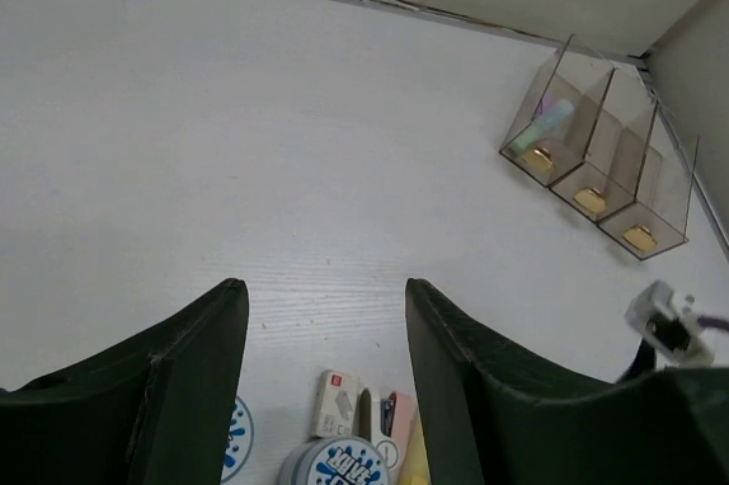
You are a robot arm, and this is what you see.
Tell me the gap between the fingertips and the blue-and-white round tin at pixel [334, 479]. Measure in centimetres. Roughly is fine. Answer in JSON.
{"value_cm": 23}
